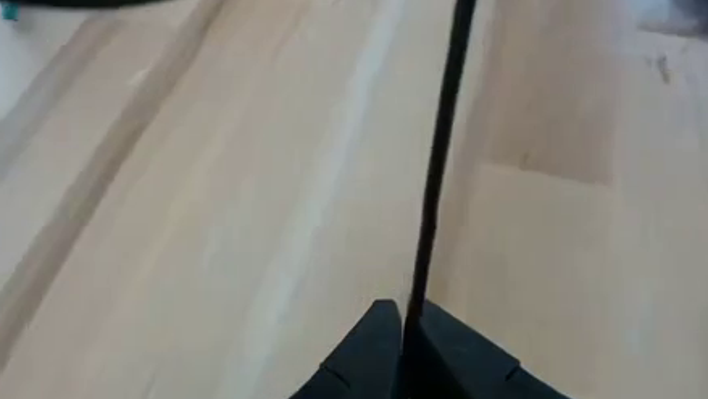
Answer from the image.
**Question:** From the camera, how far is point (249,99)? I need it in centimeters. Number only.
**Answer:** 19.9

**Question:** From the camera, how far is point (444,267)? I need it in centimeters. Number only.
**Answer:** 15.9

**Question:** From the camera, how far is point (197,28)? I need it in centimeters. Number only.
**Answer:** 22.3

